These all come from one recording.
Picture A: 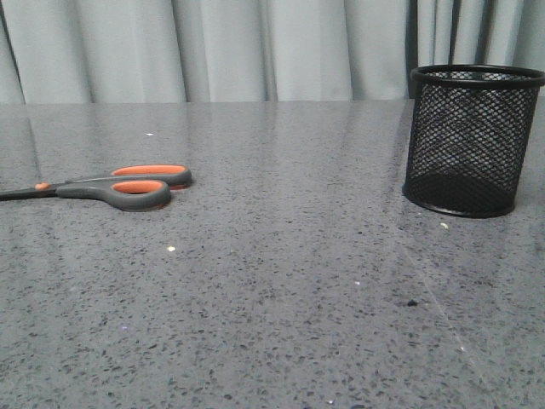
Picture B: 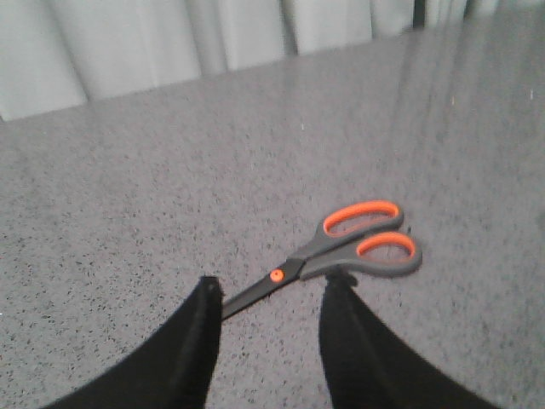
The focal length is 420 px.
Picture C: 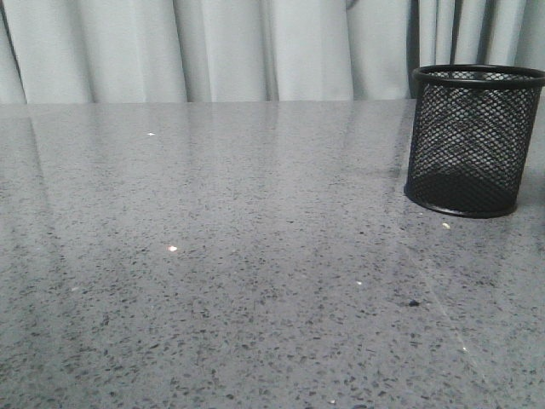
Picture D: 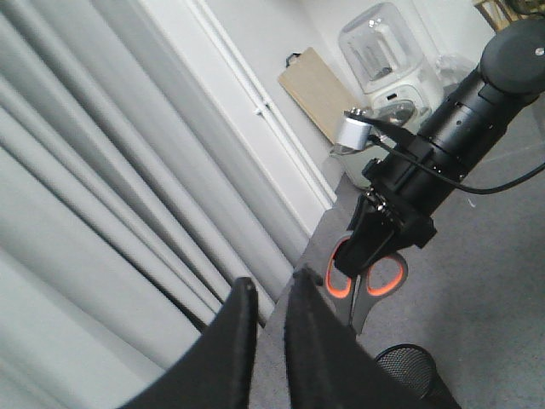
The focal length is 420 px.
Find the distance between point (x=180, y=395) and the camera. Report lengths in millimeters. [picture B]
64 mm
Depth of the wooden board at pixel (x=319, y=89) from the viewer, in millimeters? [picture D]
1316 mm
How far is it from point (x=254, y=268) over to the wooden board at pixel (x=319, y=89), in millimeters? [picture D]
626 mm
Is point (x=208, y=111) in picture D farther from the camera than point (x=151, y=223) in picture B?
Yes
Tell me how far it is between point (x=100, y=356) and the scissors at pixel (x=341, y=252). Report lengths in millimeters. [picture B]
183 mm
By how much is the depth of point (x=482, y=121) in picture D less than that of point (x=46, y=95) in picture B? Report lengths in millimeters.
191 mm
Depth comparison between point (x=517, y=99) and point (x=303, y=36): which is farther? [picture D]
Point (x=303, y=36)
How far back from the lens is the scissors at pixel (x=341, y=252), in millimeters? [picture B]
324 mm
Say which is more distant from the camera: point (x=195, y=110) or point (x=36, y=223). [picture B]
Point (x=195, y=110)
